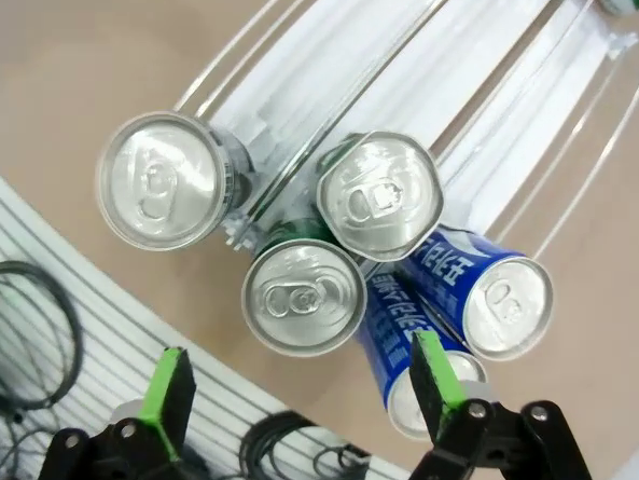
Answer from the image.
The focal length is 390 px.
[request] Where along the depth axis is point x=203, y=345, counting from the camera? Reply in plain English.
[reply] Estimated at 12.1 inches.
[request] Camera distance of the Pepsi can at x=166, y=179? Reply in plain English.
[reply] Roughly 5.5 inches from the viewpoint.
[request] Find the distance between the blue can at x=502, y=300 and the camera. Reply in plain English.
[reply] The depth is 6.4 inches.
[request] Point x=595, y=232 and point x=470, y=392: which is further from the camera? Reply in plain English.
[reply] Point x=595, y=232 sits farther back.
